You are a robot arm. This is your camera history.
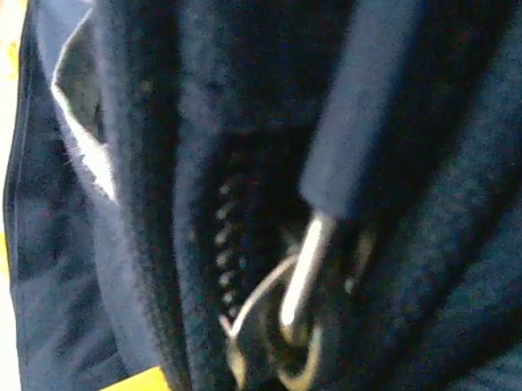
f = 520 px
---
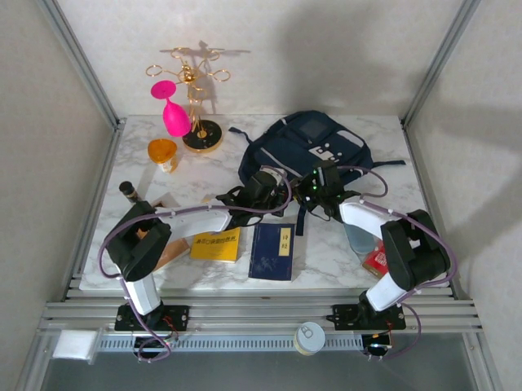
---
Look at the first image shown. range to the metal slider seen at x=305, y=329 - 5.8 centimeters
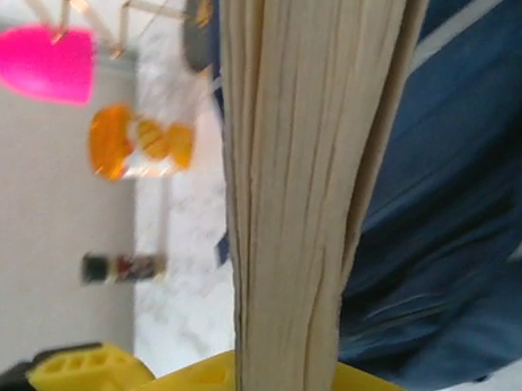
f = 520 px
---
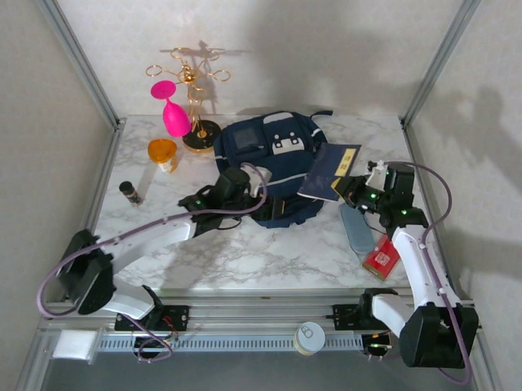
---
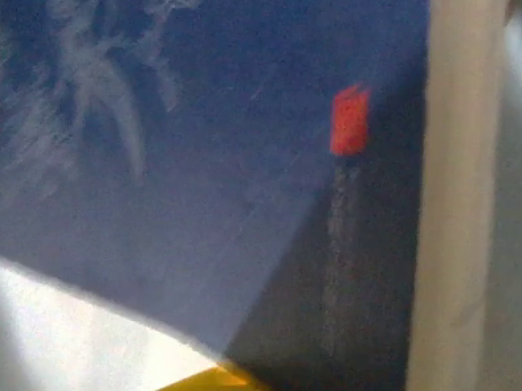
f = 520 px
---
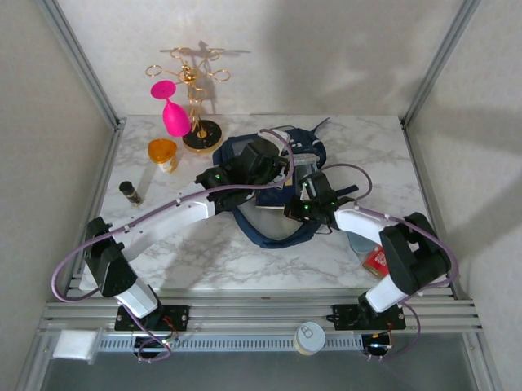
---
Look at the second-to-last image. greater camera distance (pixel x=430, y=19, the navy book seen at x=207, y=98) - the navy book seen at x=207, y=98
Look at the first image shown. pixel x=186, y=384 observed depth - 6.8 centimeters
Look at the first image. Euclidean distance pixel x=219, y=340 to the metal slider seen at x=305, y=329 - 1.2 centimeters
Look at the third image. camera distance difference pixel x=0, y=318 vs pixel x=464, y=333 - 55.2 centimeters
